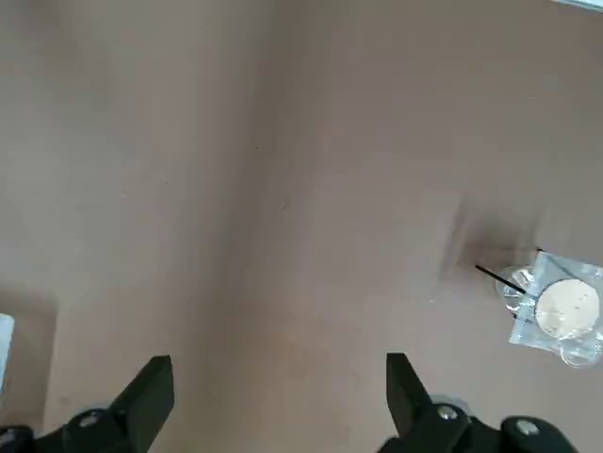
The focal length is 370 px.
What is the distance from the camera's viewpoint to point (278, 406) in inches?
25.14

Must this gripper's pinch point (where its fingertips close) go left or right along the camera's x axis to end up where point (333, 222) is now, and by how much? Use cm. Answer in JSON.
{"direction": "right", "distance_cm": 5.7}

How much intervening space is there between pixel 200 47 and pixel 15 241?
435 millimetres

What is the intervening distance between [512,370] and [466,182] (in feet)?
1.103

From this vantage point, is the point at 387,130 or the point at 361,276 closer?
the point at 387,130

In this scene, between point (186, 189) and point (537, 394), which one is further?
point (537, 394)

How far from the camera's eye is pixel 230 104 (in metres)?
0.557

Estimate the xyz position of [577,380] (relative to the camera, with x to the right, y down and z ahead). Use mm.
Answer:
(473, 263, 624)

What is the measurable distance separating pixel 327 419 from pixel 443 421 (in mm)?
622

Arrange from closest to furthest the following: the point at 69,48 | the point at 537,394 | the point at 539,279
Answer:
the point at 539,279
the point at 69,48
the point at 537,394

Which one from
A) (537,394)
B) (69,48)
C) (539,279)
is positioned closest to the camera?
(539,279)

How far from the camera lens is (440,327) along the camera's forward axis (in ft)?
2.008

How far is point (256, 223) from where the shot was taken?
58.7 centimetres

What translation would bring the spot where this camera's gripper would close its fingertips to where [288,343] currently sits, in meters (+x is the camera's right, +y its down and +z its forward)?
(-0.015, 0.141, 0.464)

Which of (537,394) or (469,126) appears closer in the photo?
(469,126)

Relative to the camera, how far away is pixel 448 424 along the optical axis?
0.091 meters

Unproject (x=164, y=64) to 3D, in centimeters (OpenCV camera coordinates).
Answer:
(-20.9, -24.7, 54.8)

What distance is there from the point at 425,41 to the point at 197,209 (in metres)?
0.431

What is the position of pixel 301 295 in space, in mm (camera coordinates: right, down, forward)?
(-1, 112, 606)

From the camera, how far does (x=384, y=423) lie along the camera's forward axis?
642 mm

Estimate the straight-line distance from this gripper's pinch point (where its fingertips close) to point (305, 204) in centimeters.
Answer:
43.5

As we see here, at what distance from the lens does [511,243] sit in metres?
0.587

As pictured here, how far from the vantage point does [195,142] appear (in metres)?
0.567

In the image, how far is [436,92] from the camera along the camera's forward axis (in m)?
0.551

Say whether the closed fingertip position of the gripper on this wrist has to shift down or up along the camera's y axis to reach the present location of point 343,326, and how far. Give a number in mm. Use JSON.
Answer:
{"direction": "down", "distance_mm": 110}

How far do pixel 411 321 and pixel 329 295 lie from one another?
145mm

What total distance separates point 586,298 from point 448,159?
0.261 meters
